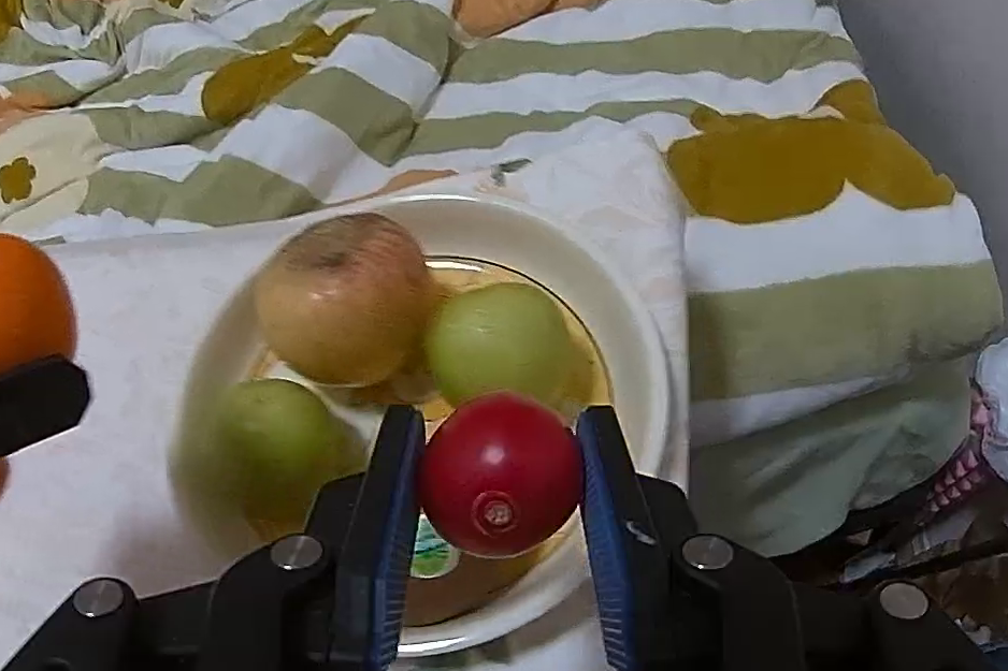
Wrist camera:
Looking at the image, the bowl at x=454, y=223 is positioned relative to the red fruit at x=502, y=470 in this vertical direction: up.
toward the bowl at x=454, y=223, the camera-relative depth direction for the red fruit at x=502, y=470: farther
